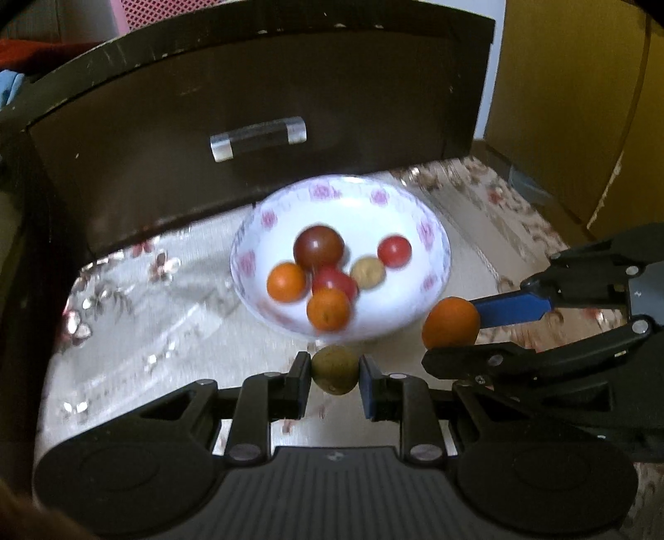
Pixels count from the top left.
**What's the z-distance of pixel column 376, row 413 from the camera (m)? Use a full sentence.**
Pixel column 376, row 413 lies at roughly 0.100 meters from the camera.

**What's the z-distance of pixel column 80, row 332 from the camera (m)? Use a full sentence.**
Pixel column 80, row 332 lies at roughly 0.230 meters from the camera.

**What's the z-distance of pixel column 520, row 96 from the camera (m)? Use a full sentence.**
Pixel column 520, row 96 lies at roughly 0.615 meters from the camera.

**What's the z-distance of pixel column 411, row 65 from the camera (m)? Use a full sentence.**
Pixel column 411, row 65 lies at roughly 0.249 meters from the camera.

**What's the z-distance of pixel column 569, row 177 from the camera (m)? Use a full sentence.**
Pixel column 569, row 177 lies at roughly 0.574 meters from the camera.

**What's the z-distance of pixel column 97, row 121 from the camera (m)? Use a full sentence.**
Pixel column 97, row 121 lies at roughly 0.184 meters from the camera.

